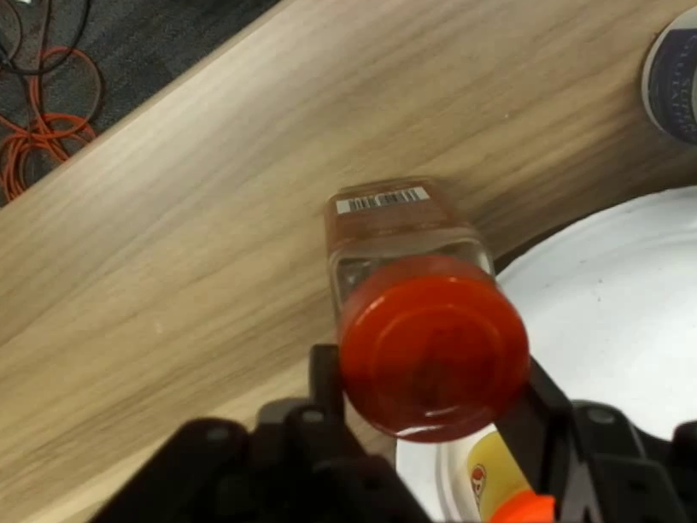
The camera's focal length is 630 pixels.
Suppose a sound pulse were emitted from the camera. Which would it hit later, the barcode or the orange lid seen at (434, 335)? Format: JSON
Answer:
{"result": "the barcode"}
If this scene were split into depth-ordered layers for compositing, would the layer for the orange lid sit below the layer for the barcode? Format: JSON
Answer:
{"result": "no"}
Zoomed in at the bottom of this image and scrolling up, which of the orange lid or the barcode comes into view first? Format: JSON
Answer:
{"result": "the orange lid"}
